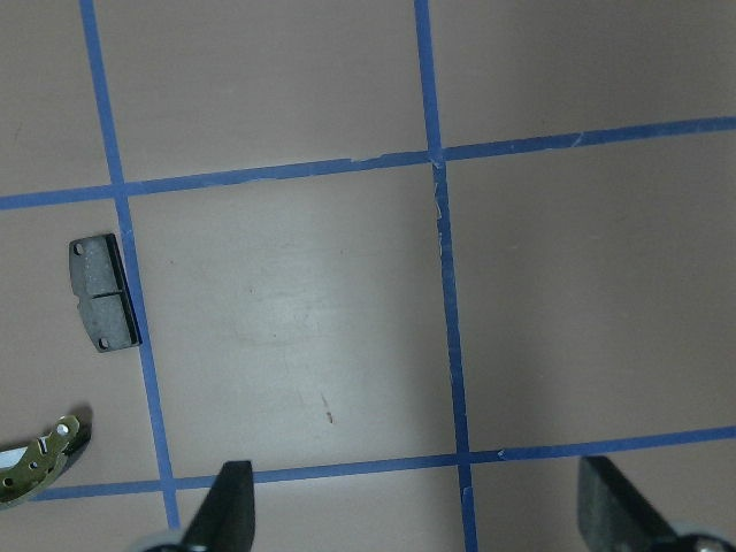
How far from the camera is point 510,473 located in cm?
42.9

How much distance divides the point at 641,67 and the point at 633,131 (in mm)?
45

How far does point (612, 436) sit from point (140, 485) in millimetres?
384

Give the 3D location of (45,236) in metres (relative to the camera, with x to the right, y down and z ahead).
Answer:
(-0.251, -0.032, 0.411)

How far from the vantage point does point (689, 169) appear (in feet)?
1.285

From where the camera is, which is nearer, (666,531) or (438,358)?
(666,531)

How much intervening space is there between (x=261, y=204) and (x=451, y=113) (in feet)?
0.513

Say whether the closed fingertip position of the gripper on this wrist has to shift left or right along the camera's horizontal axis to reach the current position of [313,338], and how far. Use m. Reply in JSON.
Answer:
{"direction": "left", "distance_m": 0.058}

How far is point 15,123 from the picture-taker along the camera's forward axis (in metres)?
0.400

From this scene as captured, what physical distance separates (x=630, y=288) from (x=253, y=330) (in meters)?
0.292

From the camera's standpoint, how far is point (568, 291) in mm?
407

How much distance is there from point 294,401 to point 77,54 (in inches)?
12.13

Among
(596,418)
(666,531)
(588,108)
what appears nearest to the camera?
(666,531)

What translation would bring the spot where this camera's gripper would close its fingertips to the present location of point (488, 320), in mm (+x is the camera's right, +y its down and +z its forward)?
(78, -25, 252)

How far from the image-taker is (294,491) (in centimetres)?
43.6

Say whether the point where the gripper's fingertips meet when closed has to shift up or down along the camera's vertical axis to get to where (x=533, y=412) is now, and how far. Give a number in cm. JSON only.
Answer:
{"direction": "down", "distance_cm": 4.9}

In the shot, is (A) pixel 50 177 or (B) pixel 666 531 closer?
(B) pixel 666 531

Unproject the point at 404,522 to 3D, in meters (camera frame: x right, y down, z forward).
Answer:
(0.027, 0.201, 0.438)

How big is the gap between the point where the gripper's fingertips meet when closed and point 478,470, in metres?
0.296

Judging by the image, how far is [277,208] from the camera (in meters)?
0.404

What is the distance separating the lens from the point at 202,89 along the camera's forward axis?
1.290 feet

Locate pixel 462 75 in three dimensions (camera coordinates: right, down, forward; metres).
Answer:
(0.067, -0.147, 0.387)

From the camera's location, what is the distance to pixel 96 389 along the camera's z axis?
428 millimetres

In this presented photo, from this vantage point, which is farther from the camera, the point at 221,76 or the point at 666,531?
the point at 221,76

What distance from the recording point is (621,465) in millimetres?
426

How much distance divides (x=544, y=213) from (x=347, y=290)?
0.522ft

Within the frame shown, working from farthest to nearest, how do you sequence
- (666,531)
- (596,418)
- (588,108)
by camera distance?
(596,418) → (588,108) → (666,531)
